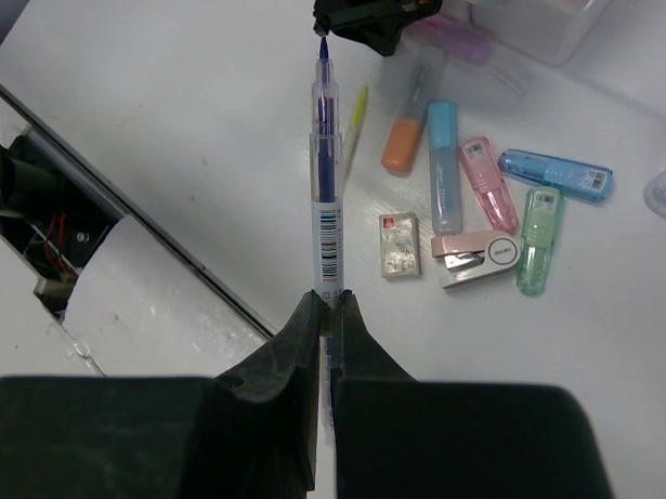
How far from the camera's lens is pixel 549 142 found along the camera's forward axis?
342 mm

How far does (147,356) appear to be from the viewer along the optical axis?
433 mm

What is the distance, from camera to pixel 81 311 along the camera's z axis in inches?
18.43

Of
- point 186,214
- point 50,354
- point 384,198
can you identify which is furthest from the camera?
point 50,354

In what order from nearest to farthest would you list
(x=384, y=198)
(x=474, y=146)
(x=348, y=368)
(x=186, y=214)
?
1. (x=348, y=368)
2. (x=474, y=146)
3. (x=384, y=198)
4. (x=186, y=214)

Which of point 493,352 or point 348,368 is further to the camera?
point 493,352

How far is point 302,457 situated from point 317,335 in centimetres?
3.4

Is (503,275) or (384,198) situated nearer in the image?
(503,275)

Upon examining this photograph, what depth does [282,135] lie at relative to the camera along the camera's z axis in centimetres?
42.5

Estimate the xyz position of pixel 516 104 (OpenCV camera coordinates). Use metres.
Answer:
(0.156, -0.124, 0.355)

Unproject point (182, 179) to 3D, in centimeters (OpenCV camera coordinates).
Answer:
(-16.0, -7.5, 45.7)

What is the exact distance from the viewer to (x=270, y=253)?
1.348 feet

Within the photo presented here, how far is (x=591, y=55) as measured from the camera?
340 mm

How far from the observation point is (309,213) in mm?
403

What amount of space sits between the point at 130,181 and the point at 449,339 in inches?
14.97

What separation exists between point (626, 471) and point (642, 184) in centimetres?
21.2

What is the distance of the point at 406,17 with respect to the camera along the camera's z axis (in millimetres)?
304

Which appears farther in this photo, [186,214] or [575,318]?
[186,214]

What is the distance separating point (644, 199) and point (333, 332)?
1.043ft

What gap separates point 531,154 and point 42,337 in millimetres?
542

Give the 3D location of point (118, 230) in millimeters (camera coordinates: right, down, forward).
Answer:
(-231, -21, 465)

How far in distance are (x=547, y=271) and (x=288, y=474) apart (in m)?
0.312

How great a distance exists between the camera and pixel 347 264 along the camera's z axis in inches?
15.11
